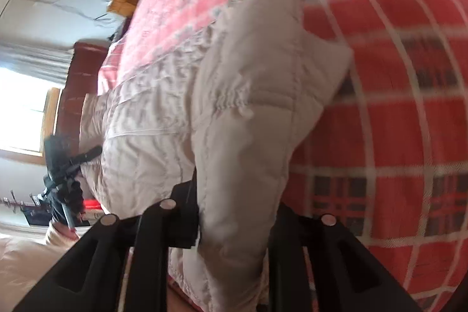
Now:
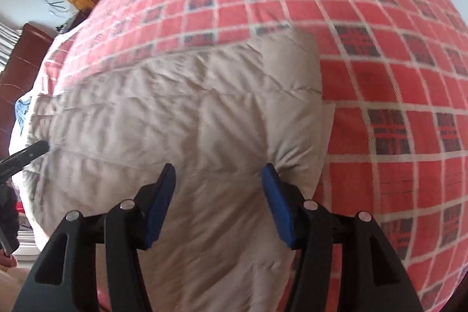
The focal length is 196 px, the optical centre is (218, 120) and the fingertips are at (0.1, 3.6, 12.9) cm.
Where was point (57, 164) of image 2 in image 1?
[110, 149]
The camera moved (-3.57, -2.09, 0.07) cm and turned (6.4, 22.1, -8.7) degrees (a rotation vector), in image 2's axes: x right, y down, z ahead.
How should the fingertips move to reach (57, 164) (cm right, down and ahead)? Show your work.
Match in image 1: (110, 149)
Lens distortion: too large to triangulate
Depth by eye ≈ 19.8 cm
Right of the camera ≈ -22.6 cm
Down from the camera ≈ 6.1 cm
From the fingertips = (right, down, depth) − fingertips = (-22.6, 6.1, 19.8) − (0.1, 3.6, 12.9) = (-22.7, 2.5, 6.9) cm
Between the fingers? no
